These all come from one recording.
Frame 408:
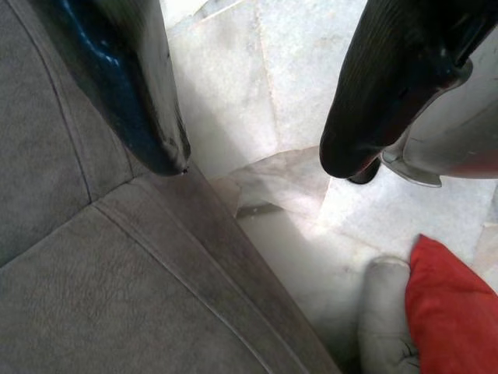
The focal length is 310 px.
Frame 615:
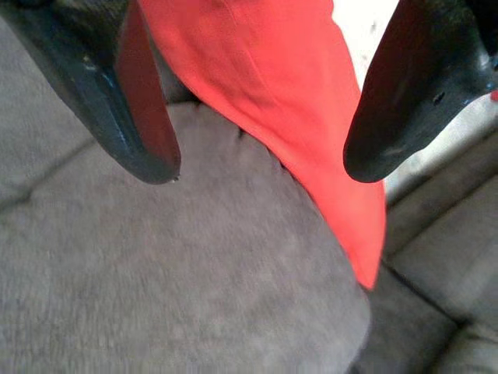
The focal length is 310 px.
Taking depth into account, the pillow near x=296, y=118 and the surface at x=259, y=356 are 15.3 cm apart.
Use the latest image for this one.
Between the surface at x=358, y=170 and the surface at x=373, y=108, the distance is 2.3 cm.
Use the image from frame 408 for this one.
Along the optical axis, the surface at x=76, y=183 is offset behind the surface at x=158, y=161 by 19.2 cm.
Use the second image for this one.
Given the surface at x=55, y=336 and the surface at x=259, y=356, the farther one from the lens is the surface at x=259, y=356.
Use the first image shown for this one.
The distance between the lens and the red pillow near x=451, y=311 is 44.1 cm.
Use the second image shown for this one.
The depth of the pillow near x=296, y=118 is 19.7 cm.
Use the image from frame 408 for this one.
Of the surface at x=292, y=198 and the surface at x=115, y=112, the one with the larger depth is the surface at x=292, y=198.
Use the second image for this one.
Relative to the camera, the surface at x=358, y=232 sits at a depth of 29.4 cm.
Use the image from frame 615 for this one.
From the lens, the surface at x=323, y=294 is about 21.7 cm away.
